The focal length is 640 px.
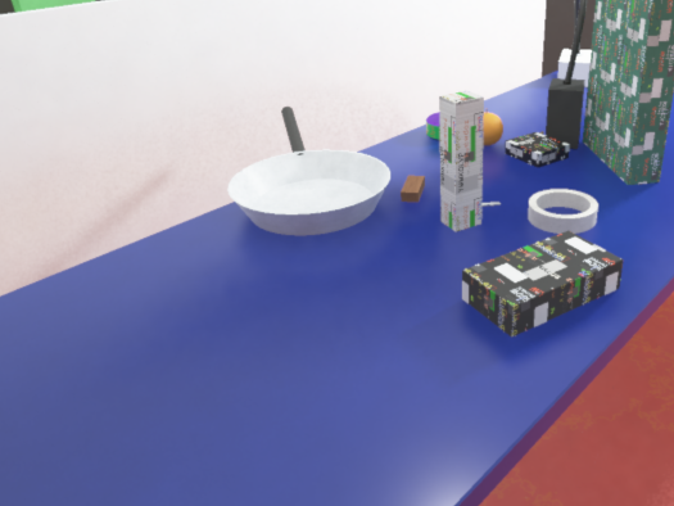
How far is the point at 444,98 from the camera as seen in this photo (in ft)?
2.646

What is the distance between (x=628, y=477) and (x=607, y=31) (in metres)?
0.949

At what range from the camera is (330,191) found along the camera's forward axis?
1021 millimetres

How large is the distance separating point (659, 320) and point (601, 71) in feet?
3.498

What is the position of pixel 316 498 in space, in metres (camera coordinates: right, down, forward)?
(-0.015, 0.194, 0.517)

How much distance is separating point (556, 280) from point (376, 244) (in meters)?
0.269

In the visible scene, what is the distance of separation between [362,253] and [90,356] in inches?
13.27

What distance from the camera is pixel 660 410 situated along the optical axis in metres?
1.502

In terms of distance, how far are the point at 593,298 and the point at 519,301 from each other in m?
0.116

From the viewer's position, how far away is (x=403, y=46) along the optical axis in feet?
5.037

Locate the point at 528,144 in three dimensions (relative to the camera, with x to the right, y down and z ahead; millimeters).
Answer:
(331, -188, 1074)

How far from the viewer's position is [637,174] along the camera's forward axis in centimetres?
94.9

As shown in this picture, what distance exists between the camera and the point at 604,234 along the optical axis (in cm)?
83.2

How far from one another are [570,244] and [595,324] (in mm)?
113

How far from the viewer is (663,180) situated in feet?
3.158

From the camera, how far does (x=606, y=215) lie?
0.879 meters

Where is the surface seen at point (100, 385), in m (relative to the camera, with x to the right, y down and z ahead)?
(-0.229, 0.130, 0.670)

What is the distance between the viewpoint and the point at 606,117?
3.326ft
